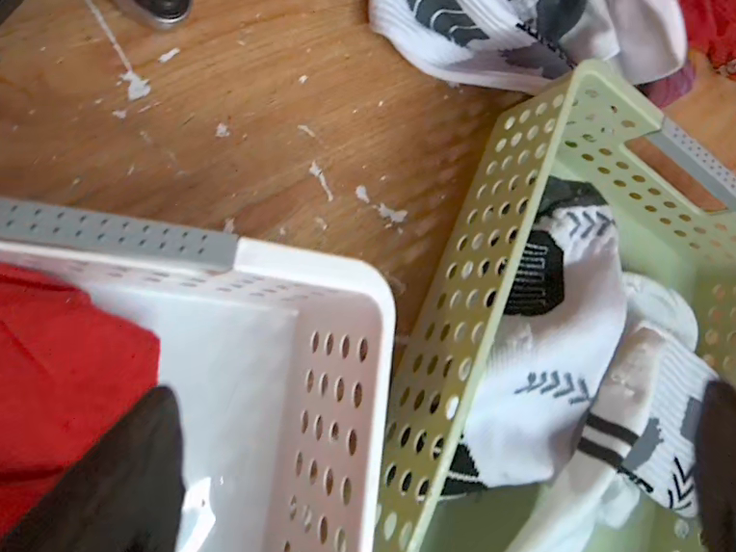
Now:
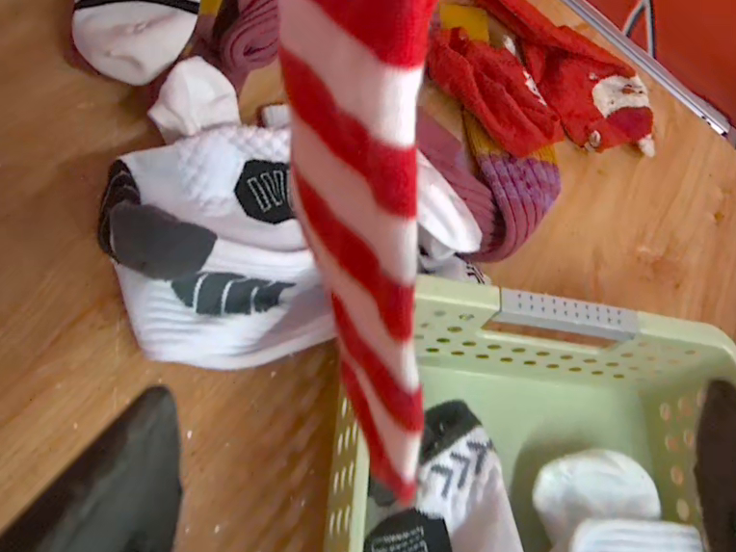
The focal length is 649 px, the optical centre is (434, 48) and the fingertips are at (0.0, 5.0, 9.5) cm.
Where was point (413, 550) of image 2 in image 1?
[536, 261]
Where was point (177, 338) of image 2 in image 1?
[400, 25]
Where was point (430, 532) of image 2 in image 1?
[551, 254]
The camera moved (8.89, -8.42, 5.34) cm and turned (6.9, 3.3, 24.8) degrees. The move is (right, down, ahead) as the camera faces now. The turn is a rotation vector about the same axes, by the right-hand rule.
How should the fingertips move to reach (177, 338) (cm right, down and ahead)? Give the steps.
Same point in image 1: (400, 25)
Lens distortion: small, but non-square pixels can throw off triangulation
Estimated depth ≈ 30.8 cm
Right of the camera ≈ -12.2 cm
Down from the camera ≈ 12.9 cm
Offset = (right, down, depth) - fingertips = (-12.2, 12.9, 30.8) - (0.0, 5.0, 9.5) = (-12.2, 7.9, 21.3) cm
Between the fingers? no
